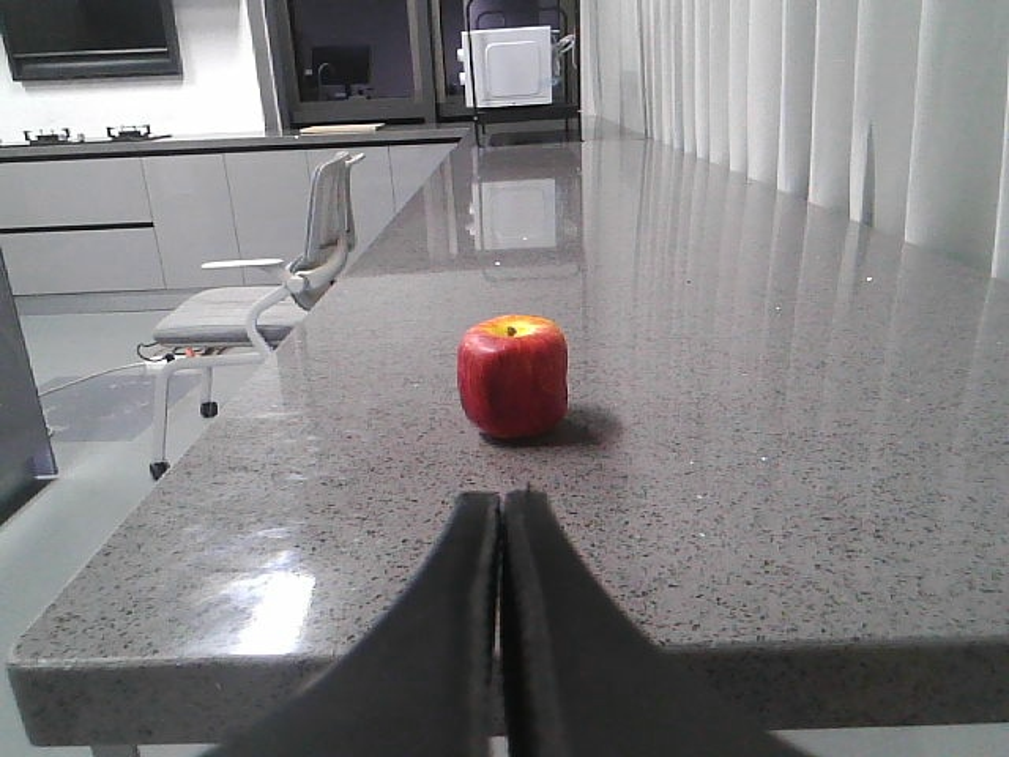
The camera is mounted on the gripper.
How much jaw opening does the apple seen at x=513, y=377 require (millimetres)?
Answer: 62 mm.
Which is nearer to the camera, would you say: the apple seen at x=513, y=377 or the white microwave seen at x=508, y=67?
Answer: The apple.
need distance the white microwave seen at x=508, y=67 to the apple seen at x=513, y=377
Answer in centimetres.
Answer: 239.4 cm.
